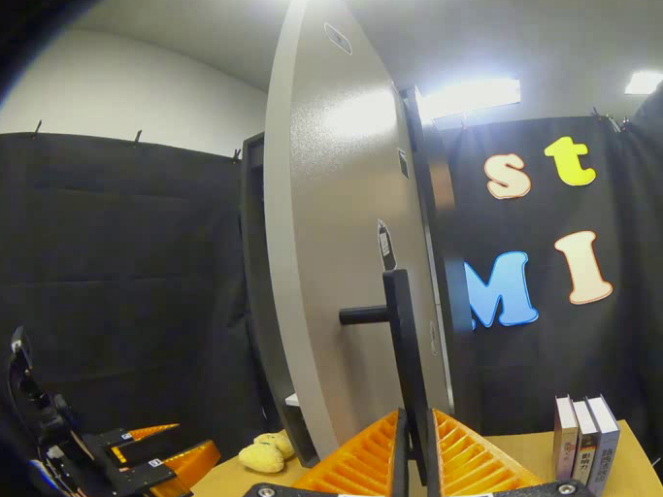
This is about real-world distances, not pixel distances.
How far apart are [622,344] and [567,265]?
404mm

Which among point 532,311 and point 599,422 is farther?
point 532,311

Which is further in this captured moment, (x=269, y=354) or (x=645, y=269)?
(x=645, y=269)

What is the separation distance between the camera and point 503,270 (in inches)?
39.16

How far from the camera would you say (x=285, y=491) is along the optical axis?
0.064 meters

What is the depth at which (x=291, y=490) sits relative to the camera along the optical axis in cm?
6.4

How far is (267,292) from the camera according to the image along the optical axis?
0.416m

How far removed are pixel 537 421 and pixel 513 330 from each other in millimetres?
411

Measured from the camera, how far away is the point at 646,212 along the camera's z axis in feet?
2.237

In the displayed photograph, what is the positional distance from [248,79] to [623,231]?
2882mm

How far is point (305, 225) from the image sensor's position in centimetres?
14.1

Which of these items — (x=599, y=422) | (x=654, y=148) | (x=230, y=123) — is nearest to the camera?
(x=599, y=422)

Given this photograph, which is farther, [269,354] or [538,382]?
[538,382]

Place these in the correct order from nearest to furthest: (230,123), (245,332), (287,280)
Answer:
(287,280) → (245,332) → (230,123)

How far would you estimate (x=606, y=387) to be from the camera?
643 millimetres

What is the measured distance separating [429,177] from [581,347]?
0.919 m

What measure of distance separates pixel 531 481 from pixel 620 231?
1.252 metres

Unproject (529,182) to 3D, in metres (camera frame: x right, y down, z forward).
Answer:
(0.783, -0.326, 1.046)

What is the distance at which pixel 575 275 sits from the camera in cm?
84.4

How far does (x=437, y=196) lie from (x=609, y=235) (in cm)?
92.2

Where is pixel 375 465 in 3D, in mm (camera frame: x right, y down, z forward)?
(9, 86, 83)

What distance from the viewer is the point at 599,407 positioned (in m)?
0.332

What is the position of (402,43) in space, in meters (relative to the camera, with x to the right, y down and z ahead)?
(0.398, -1.829, 1.880)
